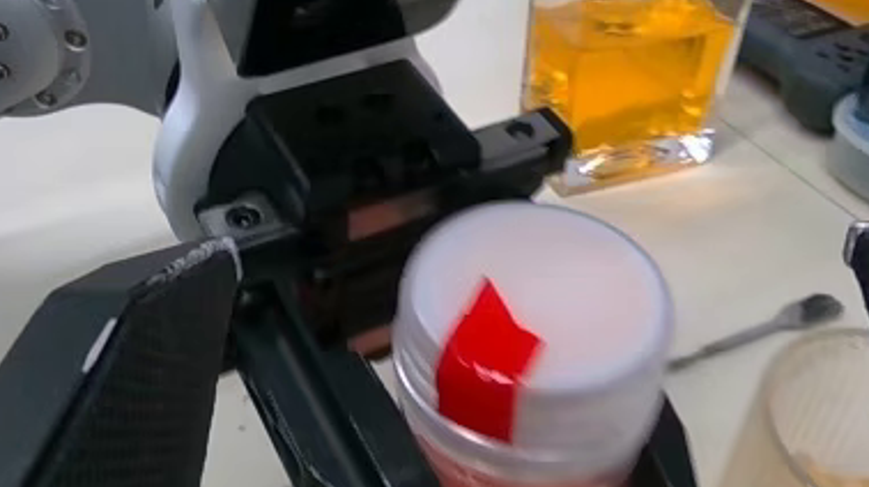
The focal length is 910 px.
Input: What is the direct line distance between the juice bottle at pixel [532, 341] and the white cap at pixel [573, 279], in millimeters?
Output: Roughly 13mm.
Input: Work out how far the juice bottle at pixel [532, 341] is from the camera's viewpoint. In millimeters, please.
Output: Roughly 113mm.
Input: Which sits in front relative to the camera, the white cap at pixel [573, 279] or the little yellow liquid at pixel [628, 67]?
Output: The white cap.
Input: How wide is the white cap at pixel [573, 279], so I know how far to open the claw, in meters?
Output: Roughly 0.04m.
